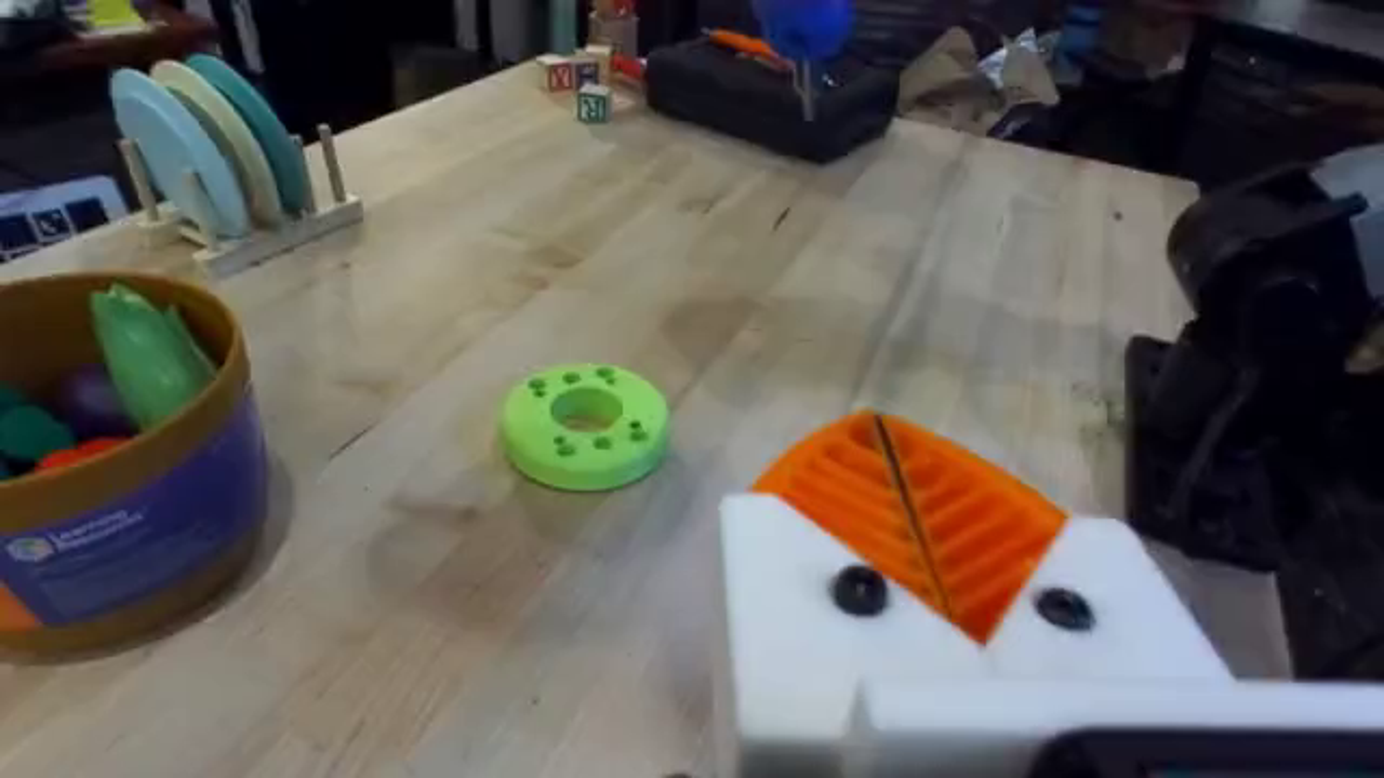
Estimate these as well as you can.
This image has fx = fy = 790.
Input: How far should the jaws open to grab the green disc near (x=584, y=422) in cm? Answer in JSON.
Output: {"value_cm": 8.5}
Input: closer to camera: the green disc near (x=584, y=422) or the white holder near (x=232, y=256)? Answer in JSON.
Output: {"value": "green disc"}
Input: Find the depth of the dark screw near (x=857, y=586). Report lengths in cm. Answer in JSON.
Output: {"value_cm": 11.0}
